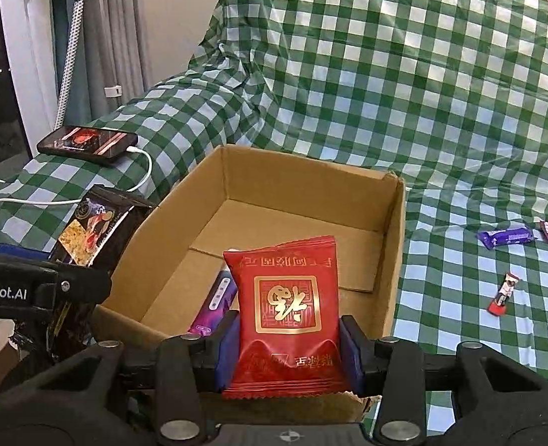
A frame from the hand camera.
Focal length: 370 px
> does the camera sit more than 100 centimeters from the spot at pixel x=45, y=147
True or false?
False
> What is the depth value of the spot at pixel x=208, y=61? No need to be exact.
89 centimeters
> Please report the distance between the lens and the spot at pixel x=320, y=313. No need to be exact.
14 centimeters
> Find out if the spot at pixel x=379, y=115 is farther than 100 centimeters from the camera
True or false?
False
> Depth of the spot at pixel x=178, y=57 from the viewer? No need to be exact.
112 centimeters
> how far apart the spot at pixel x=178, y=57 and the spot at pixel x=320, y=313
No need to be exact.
118 centimeters
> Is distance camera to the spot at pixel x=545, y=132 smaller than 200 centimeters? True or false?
True
